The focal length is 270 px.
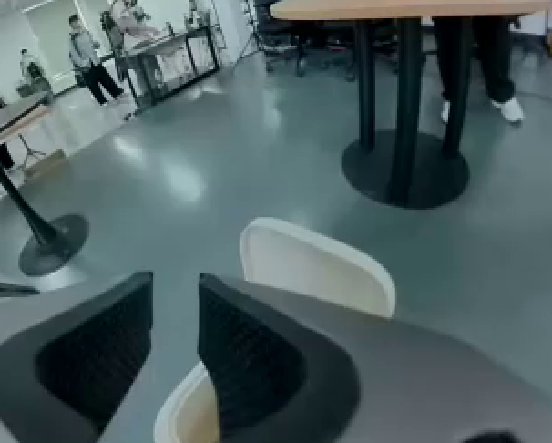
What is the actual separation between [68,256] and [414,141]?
5.065 ft

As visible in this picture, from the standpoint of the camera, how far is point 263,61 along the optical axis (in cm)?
271.1

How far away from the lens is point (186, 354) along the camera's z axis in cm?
84.2

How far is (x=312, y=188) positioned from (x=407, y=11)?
2.776 feet

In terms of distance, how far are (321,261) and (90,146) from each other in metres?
2.42

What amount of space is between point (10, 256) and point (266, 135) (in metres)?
1.71

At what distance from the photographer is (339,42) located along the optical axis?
92.63 inches

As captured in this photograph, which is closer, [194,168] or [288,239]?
[288,239]

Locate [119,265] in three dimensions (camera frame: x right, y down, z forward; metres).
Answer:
(-0.655, 0.223, 1.085)

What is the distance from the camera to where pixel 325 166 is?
136.7 centimetres

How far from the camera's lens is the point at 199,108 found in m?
2.11

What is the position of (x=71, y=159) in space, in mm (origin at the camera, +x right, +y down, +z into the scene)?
(-1672, -450, 1818)

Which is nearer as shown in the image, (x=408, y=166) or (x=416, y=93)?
(x=416, y=93)

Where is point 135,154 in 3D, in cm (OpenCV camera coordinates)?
(-98.2, -45.6, 173.8)

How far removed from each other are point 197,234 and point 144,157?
870 mm

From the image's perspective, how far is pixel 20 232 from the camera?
1.24m

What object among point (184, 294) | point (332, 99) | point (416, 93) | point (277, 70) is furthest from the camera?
point (277, 70)

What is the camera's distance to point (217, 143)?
1.67 meters

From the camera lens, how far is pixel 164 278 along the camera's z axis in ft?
3.40

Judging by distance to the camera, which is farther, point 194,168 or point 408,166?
point 194,168

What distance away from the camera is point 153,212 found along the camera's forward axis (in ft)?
4.24

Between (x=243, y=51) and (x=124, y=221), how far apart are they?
2592 millimetres

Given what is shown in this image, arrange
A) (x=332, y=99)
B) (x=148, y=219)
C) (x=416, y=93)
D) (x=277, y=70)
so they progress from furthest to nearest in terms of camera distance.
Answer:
(x=277, y=70) → (x=332, y=99) → (x=148, y=219) → (x=416, y=93)
